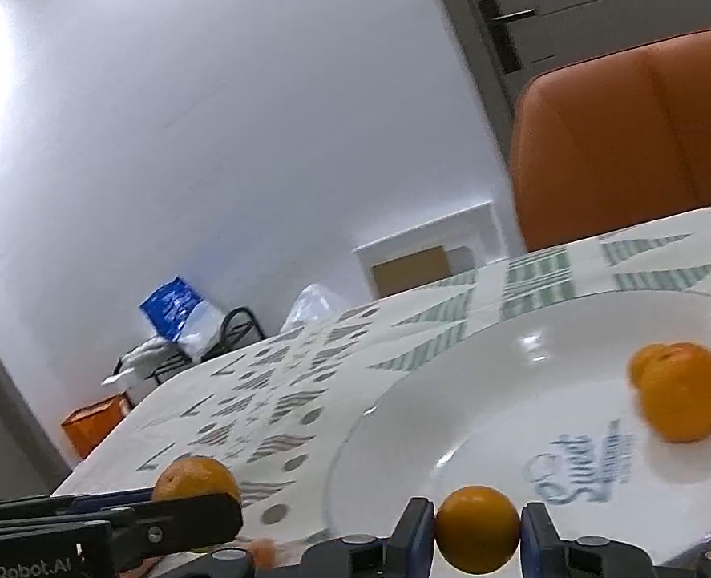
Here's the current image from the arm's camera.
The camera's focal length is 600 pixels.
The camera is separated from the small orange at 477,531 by 0.12 m.
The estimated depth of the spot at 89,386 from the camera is 2.53 m.
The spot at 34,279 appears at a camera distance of 2.40 m.
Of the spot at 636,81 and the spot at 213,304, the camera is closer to the spot at 636,81.
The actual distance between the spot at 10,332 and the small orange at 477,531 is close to 2.99 m.
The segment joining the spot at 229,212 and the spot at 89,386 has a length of 1.16 m.
